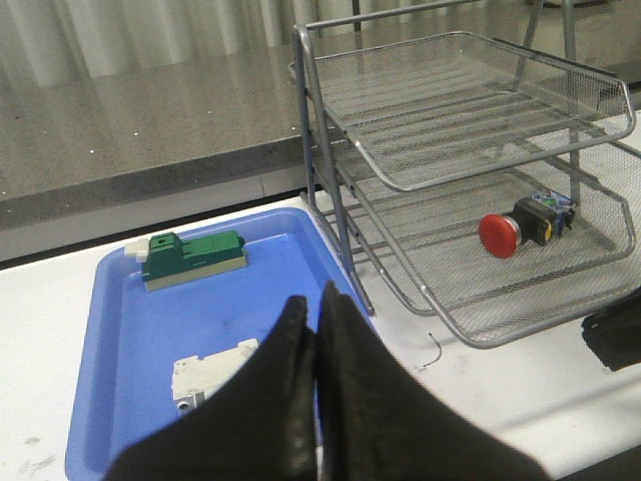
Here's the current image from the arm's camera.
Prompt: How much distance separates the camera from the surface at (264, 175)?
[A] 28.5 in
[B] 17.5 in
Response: A

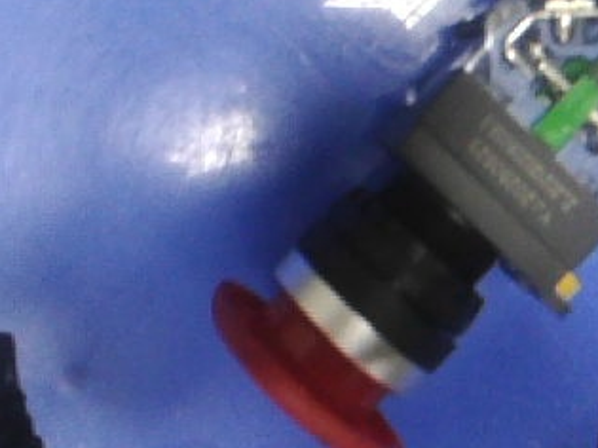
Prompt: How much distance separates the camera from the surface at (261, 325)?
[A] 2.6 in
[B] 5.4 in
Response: B

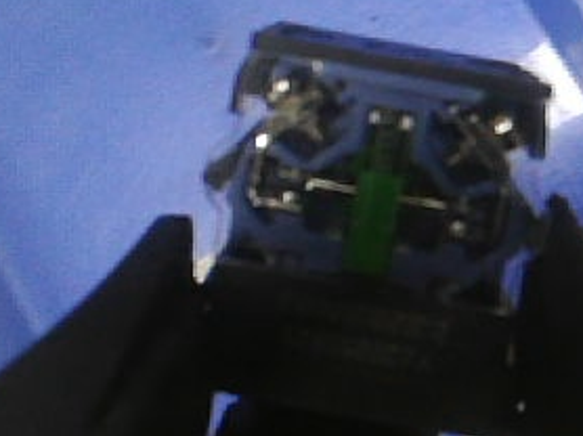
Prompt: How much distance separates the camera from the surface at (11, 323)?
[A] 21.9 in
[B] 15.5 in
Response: B

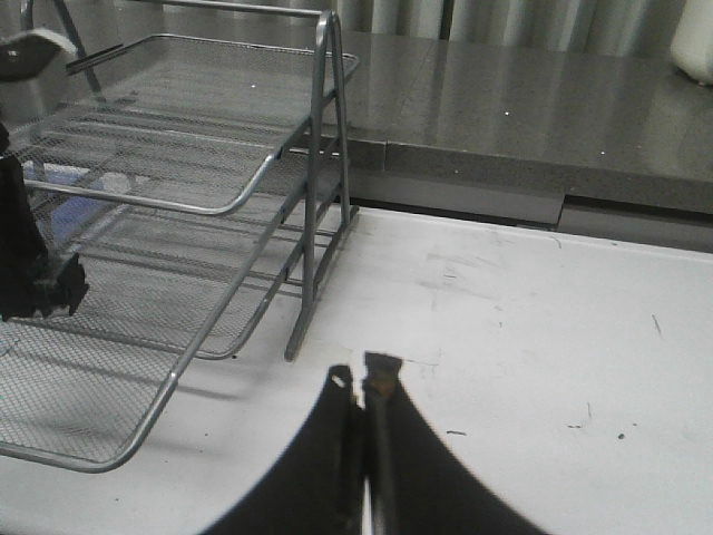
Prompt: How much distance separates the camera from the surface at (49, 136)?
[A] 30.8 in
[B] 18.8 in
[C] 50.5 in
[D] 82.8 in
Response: B

